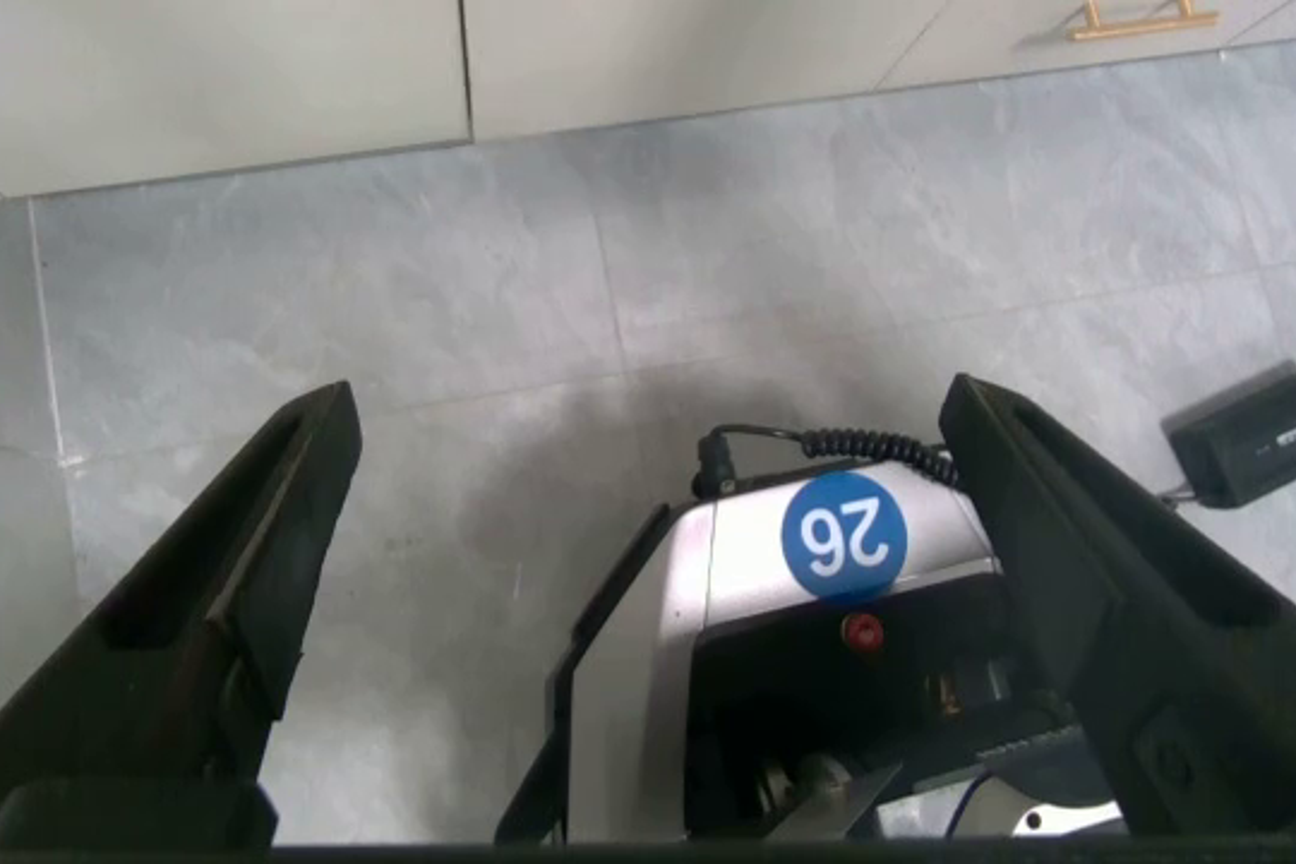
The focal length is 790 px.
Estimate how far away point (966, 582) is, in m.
0.59
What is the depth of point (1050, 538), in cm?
10.8
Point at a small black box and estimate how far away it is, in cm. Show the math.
Pixel: (1268, 433)
Endpoints: (1253, 394), (1295, 478)
Apparent size = sqrt((1295 - 1253)^2 + (478 - 394)^2) = 94 px
Physical size ≈ 10.3 cm
Distance from the camera = focal length * physical size / apparent size = 790 * 10.3 / 94 = 86.6 cm
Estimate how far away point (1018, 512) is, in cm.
11.6
